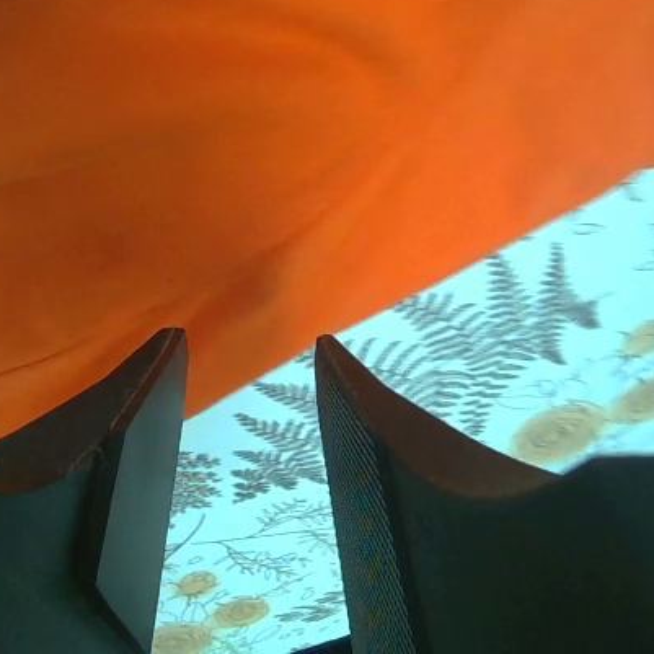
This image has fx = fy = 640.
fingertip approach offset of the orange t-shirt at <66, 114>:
0.034 m
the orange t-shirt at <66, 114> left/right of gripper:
Left
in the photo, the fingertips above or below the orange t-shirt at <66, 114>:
Below
